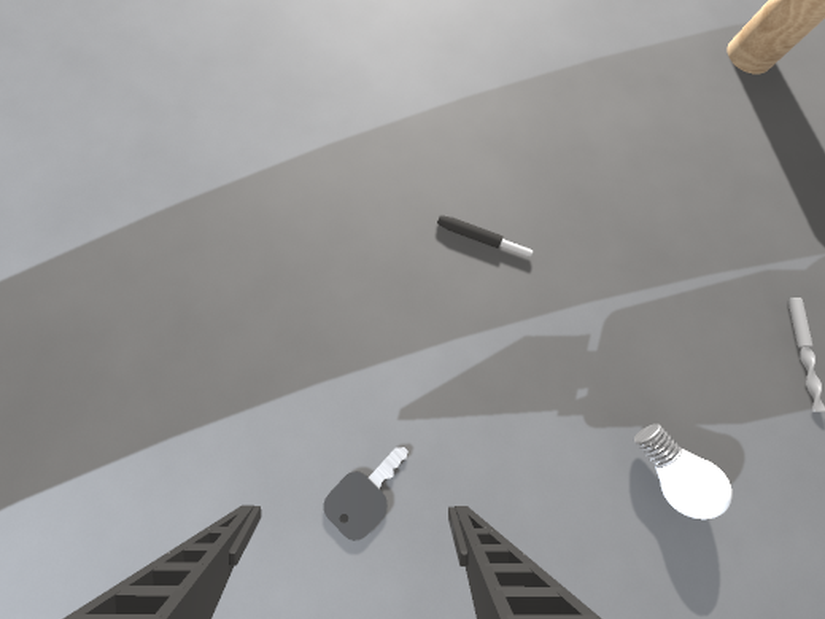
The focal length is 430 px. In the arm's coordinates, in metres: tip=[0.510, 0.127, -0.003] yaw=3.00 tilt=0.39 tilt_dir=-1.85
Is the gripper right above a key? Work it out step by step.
Key: at (361, 498)
Going straight down, the gripper lands at: (356, 493)
Offset right in the picture ≈ 0.002 m
Offset up in the picture ≈ -0.002 m
Picture right, in the arm's axes = (cos(yaw), sin(yaw)) = (cos(3.00), sin(3.00)) = (-0.990, 0.141)
Picture up, in the arm's axes = (-sin(yaw), cos(yaw)) = (-0.141, -0.990)
Move = offset right × picture right + offset up × picture up = 0.002 × (-0.990, 0.141) + (-0.002) × (-0.141, -0.990) = (-0.002, 0.002) m
Goal = tip + move = (0.510, 0.127) + (-0.002, 0.002) = (0.508, 0.129) m
Distance to move = √((-0.002)² + 0.002²) = 0.003 m
Lined up (within 0.02 m)? 0.003 < 0.02, so yes
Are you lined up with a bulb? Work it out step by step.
Bulb: at (685, 476)
Going straight down, the gripper lands at: (356, 493)
Offset right in the picture ≈ 0.142 m
Offset up in the picture ≈ 0.009 m
Picture right, in the arm's axes = (cos(yaw), sin(yaw)) = (cos(3.00), sin(3.00)) = (-0.990, 0.141)
Picture up, in the arm's axes = (-sin(yaw), cos(yaw)) = (-0.141, -0.990)
Move = offset right × picture right + offset up × picture up = 0.142 × (-0.990, 0.141) + 0.009 × (-0.141, -0.990) = (-0.142, 0.011) m
Goal = tip + move = (0.510, 0.127) + (-0.142, 0.011) = (0.368, 0.138) m
Distance to move = √((-0.142)² + 0.011²) = 0.142 m
Lined up (within 0.02 m)? 0.142 ≥ 0.02, so no
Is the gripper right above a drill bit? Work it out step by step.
Drill bit: at (806, 350)
Going straight down, the gripper lands at: (356, 493)
Offset right in the picture ≈ 0.232 m
Offset up in the picture ≈ 0.069 m
Picture right, in the arm's axes = (cos(yaw), sin(yaw)) = (cos(3.00), sin(3.00)) = (-0.990, 0.141)
Picture up, in the arm's axes = (-sin(yaw), cos(yaw)) = (-0.141, -0.990)
Move = offset right × picture right + offset up × picture up = 0.232 × (-0.990, 0.141) + 0.069 × (-0.141, -0.990) = (-0.239, -0.036) m
Goal = tip + move = (0.510, 0.127) + (-0.239, -0.036) = (0.271, 0.091) m
Distance to move = √((-0.239)² + (-0.036)²) = 0.242 m
Lined up (within 0.02 m)? 0.242 ≥ 0.02, so no
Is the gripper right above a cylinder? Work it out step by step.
Cylinder: at (806, 0)
Going straight down, the gripper lands at: (356, 493)
Offset right in the picture ≈ 0.239 m
Offset up in the picture ≈ 0.255 m
Picture right, in the arm's axes = (cos(yaw), sin(yaw)) = (cos(3.00), sin(3.00)) = (-0.990, 0.141)
Picture up, in the arm's axes = (-sin(yaw), cos(yaw)) = (-0.141, -0.990)
Move = offset right × picture right + offset up × picture up = 0.239 × (-0.990, 0.141) + 0.255 × (-0.141, -0.990) = (-0.273, -0.219) m
Goal = tip + move = (0.510, 0.127) + (-0.273, -0.219) = (0.237, -0.092) m
Distance to move = √((-0.273)² + (-0.219)²) = 0.350 m
Lined up (within 0.02 m)? 0.350 ≥ 0.02, so no
